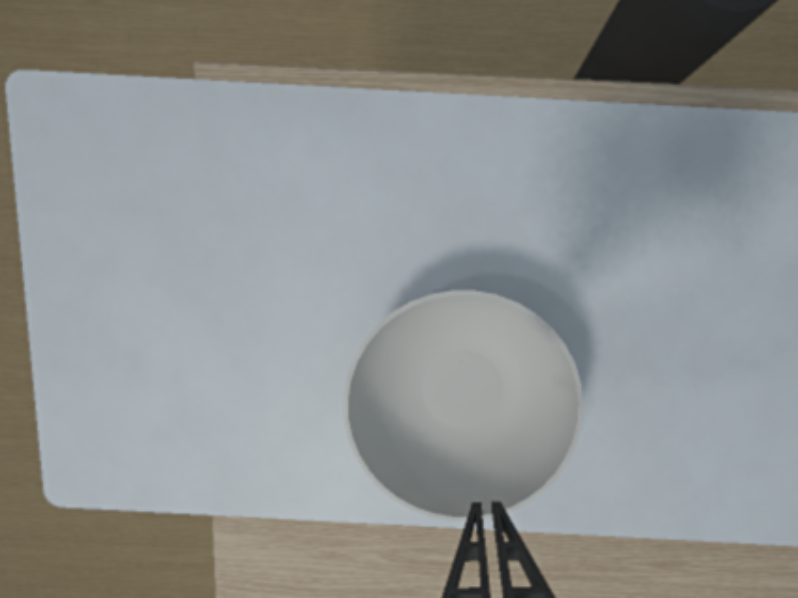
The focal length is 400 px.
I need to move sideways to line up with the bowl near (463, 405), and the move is 7 mm left.
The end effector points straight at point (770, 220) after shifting 208 mm right and 124 mm up.
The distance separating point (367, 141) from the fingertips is 241 mm.
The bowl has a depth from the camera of 293 mm.
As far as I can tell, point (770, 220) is 278 mm from the camera.
